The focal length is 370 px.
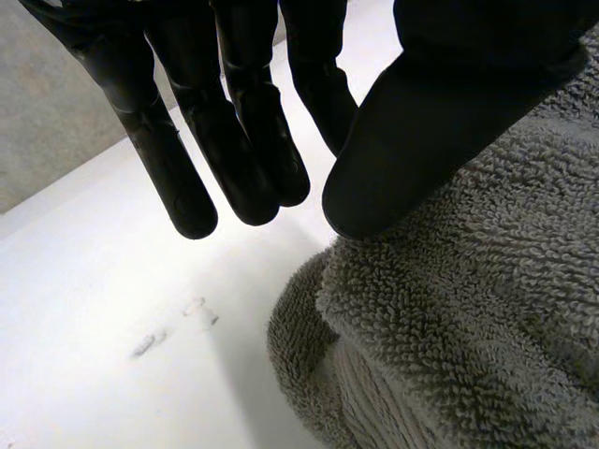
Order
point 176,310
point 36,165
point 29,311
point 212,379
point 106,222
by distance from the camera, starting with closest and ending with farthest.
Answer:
1. point 212,379
2. point 176,310
3. point 29,311
4. point 106,222
5. point 36,165

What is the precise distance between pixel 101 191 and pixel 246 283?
1.240ft

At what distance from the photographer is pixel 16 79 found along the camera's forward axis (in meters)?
0.601

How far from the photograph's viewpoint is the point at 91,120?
0.674 m

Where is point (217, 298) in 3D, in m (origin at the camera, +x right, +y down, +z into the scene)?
(-0.057, 0.049, 0.255)

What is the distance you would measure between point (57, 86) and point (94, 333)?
21.37 inches

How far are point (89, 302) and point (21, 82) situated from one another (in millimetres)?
504

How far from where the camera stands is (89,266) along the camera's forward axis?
0.368m

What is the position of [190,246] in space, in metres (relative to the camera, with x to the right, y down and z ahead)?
(-0.095, 0.016, 0.318)

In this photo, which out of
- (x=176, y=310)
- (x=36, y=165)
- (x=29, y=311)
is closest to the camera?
(x=176, y=310)

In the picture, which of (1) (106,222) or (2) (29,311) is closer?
(2) (29,311)

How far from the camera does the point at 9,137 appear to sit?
62.7cm

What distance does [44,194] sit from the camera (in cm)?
64.9

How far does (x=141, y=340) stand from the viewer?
25.4cm

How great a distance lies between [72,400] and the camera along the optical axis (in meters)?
0.238

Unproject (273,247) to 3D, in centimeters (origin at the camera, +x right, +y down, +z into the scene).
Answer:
(-2.0, 1.5, 27.2)

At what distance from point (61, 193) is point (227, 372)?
0.557m

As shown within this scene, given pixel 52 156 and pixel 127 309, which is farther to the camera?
pixel 52 156

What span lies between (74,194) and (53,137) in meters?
0.167

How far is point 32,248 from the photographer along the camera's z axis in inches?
18.49

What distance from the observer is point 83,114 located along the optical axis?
66.5 cm

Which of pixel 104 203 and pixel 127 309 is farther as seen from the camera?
pixel 104 203

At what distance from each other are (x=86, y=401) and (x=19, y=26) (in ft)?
2.065
